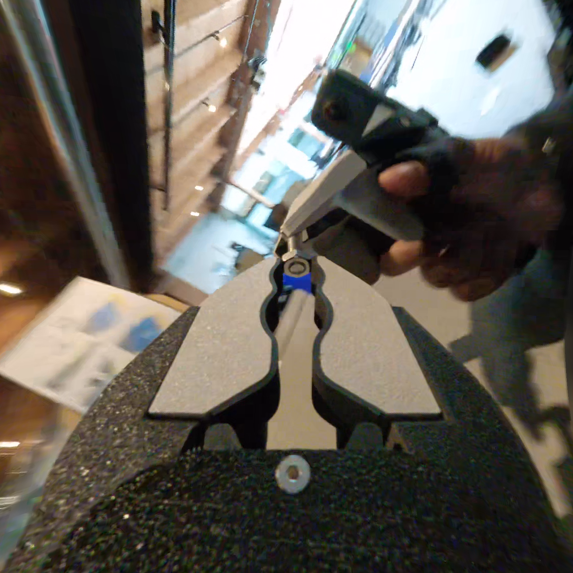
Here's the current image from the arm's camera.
- Can you tell if pixel x=493, y=336 is more than 0.5 meters away from the camera? Yes or no?
- no
- Report the depth value at pixel x=13, y=20. Measure in metres.
- 1.54 meters
- Can you tell how far pixel x=136, y=141 is from the camera (metres)?
- 2.76 meters
- how far is pixel x=52, y=8 from pixel x=136, y=141 in real life
Measure in metres.
- 0.95 meters
